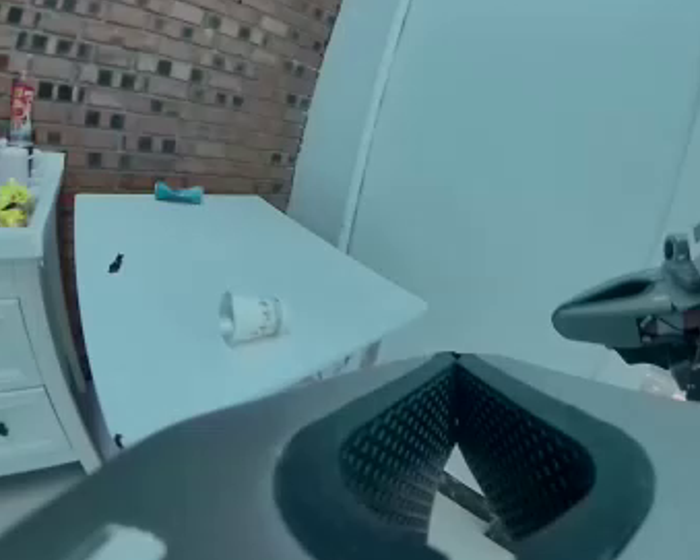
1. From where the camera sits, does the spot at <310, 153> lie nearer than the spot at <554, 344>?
No
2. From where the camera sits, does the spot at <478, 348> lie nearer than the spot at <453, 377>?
No
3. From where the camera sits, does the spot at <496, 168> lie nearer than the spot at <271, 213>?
Yes
